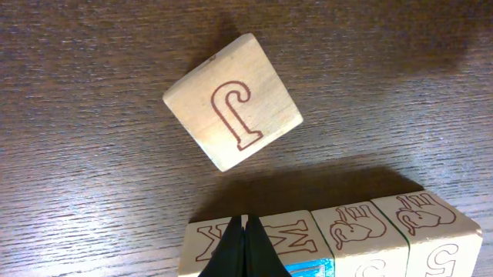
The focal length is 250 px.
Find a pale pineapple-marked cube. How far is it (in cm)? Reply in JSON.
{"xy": [367, 243], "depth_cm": 10.0}
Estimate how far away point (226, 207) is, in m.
0.120
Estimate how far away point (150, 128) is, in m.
0.103
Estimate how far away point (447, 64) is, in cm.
10.4
